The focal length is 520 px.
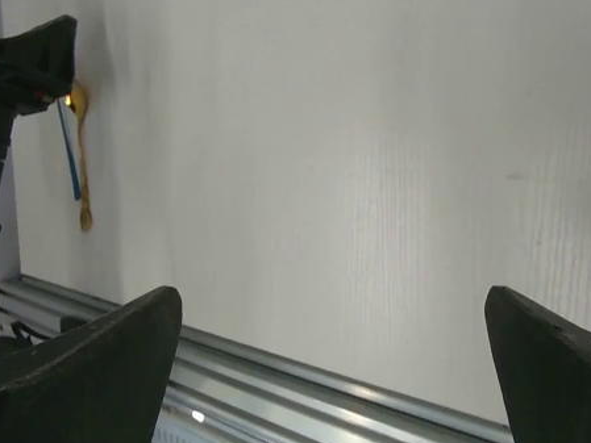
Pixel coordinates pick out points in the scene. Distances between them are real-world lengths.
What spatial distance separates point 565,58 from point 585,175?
71 millimetres

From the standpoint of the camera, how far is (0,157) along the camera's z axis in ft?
1.717

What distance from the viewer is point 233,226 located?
492mm

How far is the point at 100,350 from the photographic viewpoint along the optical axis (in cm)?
10.3

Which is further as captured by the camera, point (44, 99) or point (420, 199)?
point (44, 99)

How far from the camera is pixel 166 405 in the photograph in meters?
0.594

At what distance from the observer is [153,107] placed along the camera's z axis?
0.551 metres

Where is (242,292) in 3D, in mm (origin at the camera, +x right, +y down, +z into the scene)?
(-49, 67, 494)

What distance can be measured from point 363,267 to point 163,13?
327mm

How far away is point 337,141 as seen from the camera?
0.404 metres

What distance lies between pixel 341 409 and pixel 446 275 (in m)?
0.159

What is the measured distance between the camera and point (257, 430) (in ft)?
1.645

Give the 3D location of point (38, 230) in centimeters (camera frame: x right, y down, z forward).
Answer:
(-35.4, 1.3, 74.8)

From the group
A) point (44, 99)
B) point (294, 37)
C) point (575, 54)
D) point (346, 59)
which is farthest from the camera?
point (44, 99)

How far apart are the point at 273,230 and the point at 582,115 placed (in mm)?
264

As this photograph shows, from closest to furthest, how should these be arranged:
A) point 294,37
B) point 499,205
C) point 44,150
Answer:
1. point 499,205
2. point 294,37
3. point 44,150

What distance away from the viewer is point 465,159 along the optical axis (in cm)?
33.9

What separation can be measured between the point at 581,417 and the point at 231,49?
0.439 meters

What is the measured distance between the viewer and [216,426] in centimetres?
54.0

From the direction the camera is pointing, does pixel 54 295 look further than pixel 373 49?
Yes

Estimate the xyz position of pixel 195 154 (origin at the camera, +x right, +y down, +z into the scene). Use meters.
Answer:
(-0.096, -0.066, 0.516)

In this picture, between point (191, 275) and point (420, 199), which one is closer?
point (420, 199)

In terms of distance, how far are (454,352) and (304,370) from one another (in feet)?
0.484
